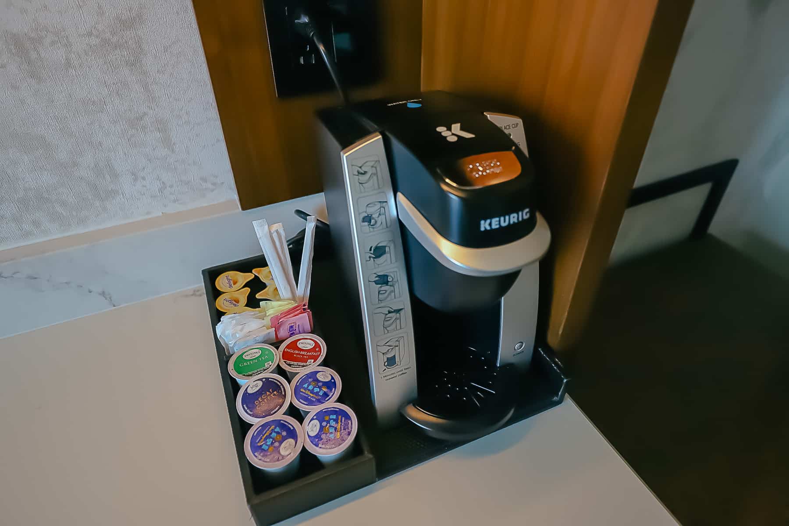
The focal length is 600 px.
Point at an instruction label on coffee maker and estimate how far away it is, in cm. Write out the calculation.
Location: (380, 278)
Edge pixels: (364, 138), (397, 417)
Span in pixels = sqrt((397 - 364)^2 + (417 - 138)^2) = 281 px
Actual span: about 24.2 cm
Distance = focal length * actual span / span in pixels = 600 * 24.2 / 281 = 51.7 cm
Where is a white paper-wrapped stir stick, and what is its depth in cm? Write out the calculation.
Location: (306, 262)
Edge pixels: (301, 302), (311, 215)
Span in pixels = sqrt((311 - 301)^2 + (302 - 215)^2) = 88 px
Actual span: about 9.1 cm
Distance = focal length * actual span / span in pixels = 600 * 9.1 / 88 = 62.0 cm
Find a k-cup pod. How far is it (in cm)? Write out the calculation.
Location: (275, 446)
Edge pixels: (275, 416), (275, 478)
Span in pixels = 478 - 416 = 62 px
Actual span: about 5.5 cm
Distance = focal length * actual span / span in pixels = 600 * 5.5 / 62 = 53.2 cm
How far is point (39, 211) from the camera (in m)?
0.672
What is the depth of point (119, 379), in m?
0.665
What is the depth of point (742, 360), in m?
0.676
